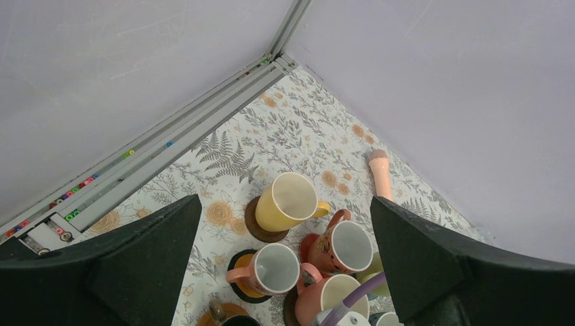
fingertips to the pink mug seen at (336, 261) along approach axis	9.3 centimetres
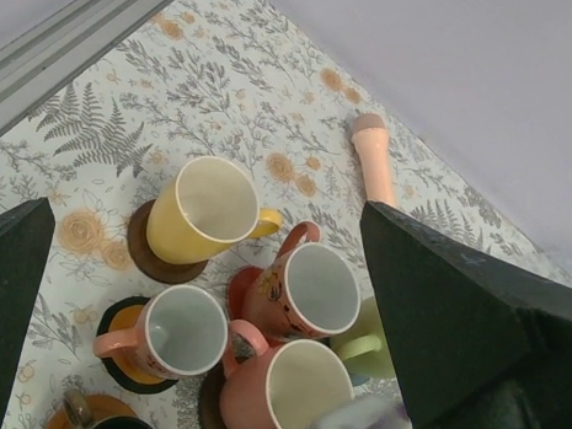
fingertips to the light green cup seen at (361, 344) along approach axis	8.7 centimetres
